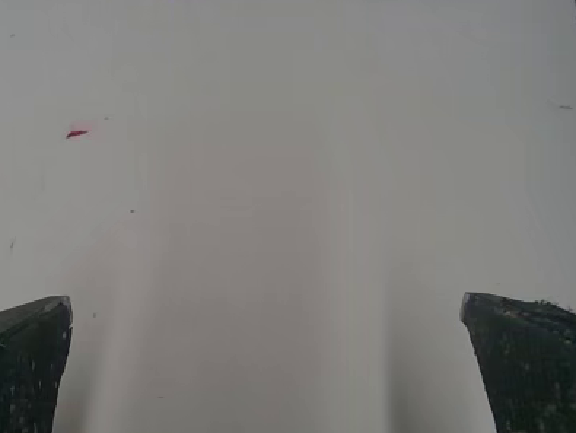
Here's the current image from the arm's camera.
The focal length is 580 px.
Q1. In three-dimensional space, how far apart are the point at x=2, y=382 and the point at x=355, y=279? Use meters.
A1. 0.11

Q2. In three-dimensional space, how far apart are the point at x=104, y=112 and the point at x=308, y=311? Use meters.
A2. 0.10

Q3. The point at x=104, y=112 — depth? Use meters.
A3. 0.20

Q4. What's farther from the viewpoint: the point at x=2, y=382 or the point at x=308, y=311?
A4. point at x=308, y=311

Q5. depth from camera for the point at x=355, y=279
Use meters.
A5. 0.16

Q6. distance camera the point at x=235, y=267
Use meters.
A6. 0.16

Q7. Could you estimate how far the point at x=120, y=254 is from the camera? Use meters.
A7. 0.16

